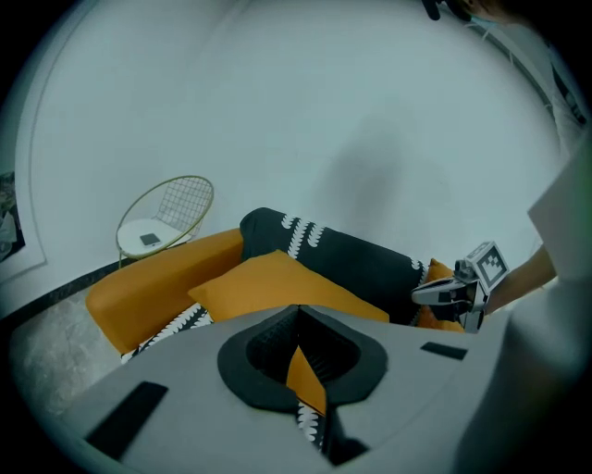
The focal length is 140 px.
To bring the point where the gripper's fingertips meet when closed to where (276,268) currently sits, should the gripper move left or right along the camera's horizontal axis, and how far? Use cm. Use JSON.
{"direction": "left", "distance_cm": 7.4}

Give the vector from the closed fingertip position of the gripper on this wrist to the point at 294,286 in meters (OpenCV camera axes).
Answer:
(-0.019, 0.079, 0.246)

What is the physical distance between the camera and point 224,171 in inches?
25.42

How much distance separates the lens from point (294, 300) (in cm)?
31.5

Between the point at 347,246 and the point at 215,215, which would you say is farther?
the point at 215,215

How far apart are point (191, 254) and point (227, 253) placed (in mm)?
139

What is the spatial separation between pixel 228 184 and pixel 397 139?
815mm

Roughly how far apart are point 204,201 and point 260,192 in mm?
319

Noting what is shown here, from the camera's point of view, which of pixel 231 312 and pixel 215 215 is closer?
pixel 231 312

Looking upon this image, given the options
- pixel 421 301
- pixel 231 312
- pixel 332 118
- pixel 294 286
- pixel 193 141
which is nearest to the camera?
pixel 421 301

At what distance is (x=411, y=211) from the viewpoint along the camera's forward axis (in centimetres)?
50.2

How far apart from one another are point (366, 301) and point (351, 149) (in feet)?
2.08

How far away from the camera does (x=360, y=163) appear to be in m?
0.51

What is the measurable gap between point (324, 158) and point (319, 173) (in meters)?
0.07

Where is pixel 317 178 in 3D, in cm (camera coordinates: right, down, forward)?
(8.1, -24.7, 56.5)

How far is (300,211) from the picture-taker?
24.03 inches

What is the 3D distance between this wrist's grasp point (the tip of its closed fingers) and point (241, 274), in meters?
0.28

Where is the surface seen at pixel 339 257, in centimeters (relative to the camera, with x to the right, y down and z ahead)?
(16.3, 8.7, 55.1)

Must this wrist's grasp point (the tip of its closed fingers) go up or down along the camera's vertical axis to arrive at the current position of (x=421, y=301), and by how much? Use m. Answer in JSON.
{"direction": "down", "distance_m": 0.068}

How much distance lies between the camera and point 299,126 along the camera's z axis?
52.4 centimetres

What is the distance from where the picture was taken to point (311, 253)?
56.7 cm

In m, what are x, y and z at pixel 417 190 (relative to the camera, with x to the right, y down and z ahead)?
(0.506, -0.197, 0.475)

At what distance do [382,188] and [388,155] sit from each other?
5.78 inches

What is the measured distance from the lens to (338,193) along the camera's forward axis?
562 millimetres

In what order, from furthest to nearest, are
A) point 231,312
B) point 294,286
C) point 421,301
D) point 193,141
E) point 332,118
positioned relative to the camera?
point 193,141 → point 332,118 → point 294,286 → point 231,312 → point 421,301

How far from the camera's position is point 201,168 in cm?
67.3

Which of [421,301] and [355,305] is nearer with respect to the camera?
[421,301]
